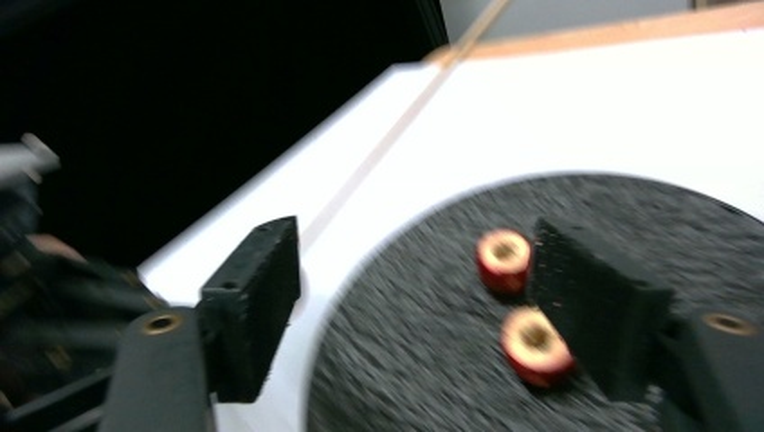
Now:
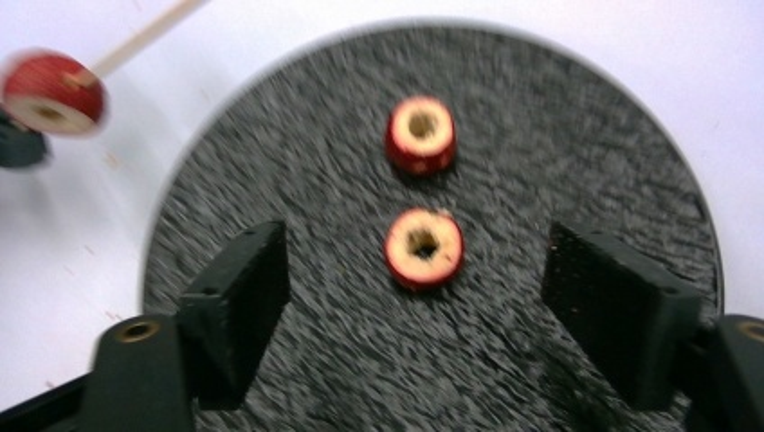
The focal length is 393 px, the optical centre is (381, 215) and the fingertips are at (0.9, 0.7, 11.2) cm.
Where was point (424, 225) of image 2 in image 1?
[533, 323]
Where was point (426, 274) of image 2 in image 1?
[547, 359]
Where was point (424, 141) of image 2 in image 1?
[509, 260]
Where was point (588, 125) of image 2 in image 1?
[644, 213]
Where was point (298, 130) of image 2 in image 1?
[409, 289]
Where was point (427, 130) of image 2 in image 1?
[509, 253]
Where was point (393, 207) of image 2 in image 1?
[498, 320]
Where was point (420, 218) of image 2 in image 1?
[527, 318]
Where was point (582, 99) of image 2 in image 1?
[630, 198]
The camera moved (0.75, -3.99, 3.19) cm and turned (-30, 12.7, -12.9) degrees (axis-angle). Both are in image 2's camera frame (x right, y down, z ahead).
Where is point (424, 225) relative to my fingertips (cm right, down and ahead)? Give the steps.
Same point in image 1: (533, 323)
Lens distortion: small
Without the rotation = (533, 323) rotated by (30, -12.7, 12.9) degrees = (434, 133)
Disparity in y = 133 - 225 = -92 px
Pixels from centre = 133 - 215 = -82 px
Depth = (focal length * move down - pixels from centre * move ahead) / disparity = (393 * (-3.99) - (-82) * 3.19) / (-92) = (-1568.07 - (-261.58)) / (-92) = -1306.49 / (-92) = 14.2 cm
Right of the camera = (x - centre x) * depth / focal length = (424 - 381) * 14.2 / 393 = 1.6 cm
Down from the camera = (y - centre y) * depth / focal length = (225 - 215) * 14.2 / 393 = 0.4 cm
From the fingertips = (right, down, depth) - fingertips = (1.6, 0.4, 14.2) - (0.9, 0.7, 11.2) = (0.7, -0.3, 3.0) cm
Would closing now pinch that exact spot? no
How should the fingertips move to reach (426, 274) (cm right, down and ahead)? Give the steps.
Same point in image 1: (547, 359)
Lens distortion: small
Without the rotation = (547, 359) rotated by (30, -12.7, 12.9) degrees = (434, 166)
Disparity in y = 166 - 274 = -108 px
Pixels from centre = 166 - 215 = -49 px
Depth = (focal length * move down - pixels from centre * move ahead) / disparity = (393 * (-3.99) - (-49) * 3.19) / (-108) = (-1568.07 - (-156.31)) / (-108) = -1411.76 / (-108) = 13.1 cm
Right of the camera = (x - centre x) * depth / focal length = (426 - 381) * 13.1 / 393 = 1.5 cm
Down from the camera = (y - centre y) * depth / focal length = (274 - 215) * 13.1 / 393 = 2.0 cm
From the fingertips = (right, down, depth) - fingertips = (1.5, 2.0, 13.1) - (0.9, 0.7, 11.2) = (0.6, 1.3, 1.9) cm
Would closing now pinch that exact spot? no
